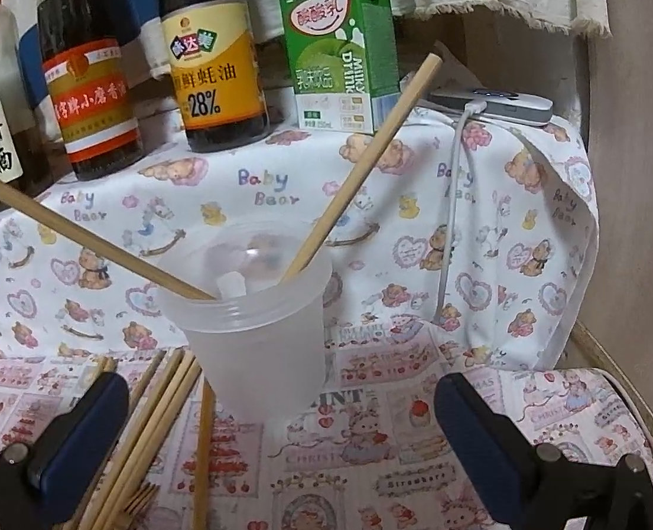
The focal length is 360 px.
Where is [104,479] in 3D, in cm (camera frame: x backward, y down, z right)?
(-16.6, 13.7, -13.5)

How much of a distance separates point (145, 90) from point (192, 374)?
25.8 cm

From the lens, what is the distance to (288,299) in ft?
0.540

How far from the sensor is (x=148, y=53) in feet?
0.725

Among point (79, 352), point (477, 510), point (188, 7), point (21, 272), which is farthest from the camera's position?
point (79, 352)

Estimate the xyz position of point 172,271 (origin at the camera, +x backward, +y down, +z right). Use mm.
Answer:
(-244, 4, -111)

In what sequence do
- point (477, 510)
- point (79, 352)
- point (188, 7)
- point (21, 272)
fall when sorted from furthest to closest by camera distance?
point (79, 352) > point (21, 272) > point (188, 7) > point (477, 510)

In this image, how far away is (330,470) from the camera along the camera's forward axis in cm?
17.9

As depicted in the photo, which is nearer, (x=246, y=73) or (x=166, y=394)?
(x=246, y=73)

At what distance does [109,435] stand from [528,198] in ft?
0.960

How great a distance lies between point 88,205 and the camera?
207 millimetres

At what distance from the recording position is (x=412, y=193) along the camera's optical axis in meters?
0.239

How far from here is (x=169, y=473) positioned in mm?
177

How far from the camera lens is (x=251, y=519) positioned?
15.4 centimetres

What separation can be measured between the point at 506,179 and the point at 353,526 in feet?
0.791

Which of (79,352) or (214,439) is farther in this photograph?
(79,352)

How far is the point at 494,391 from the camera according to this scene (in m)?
0.207

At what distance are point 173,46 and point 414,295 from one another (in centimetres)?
25.2

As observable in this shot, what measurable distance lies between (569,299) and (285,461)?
10.74 inches

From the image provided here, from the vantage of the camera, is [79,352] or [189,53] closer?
[189,53]

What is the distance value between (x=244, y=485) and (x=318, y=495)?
0.042 meters

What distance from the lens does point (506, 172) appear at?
231 mm

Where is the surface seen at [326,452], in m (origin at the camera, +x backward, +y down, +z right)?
(-0.190, 0.109, 0.002)
